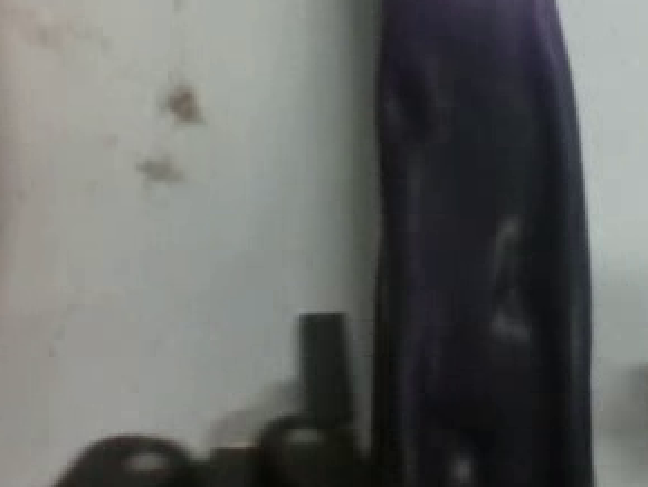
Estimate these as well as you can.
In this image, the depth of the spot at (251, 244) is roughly 210 mm.
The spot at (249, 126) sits 212 mm from the camera.
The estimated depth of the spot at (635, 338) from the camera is 206 mm.
